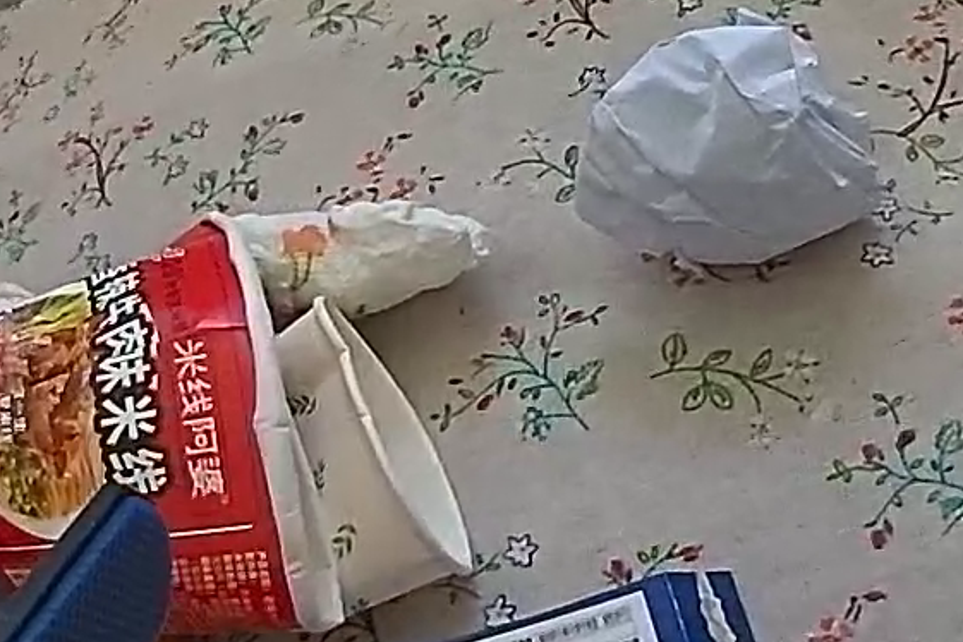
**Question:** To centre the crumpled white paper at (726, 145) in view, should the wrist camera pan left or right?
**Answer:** right

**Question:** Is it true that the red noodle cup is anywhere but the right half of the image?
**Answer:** yes

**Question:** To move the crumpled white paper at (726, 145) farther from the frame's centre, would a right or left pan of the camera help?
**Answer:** left

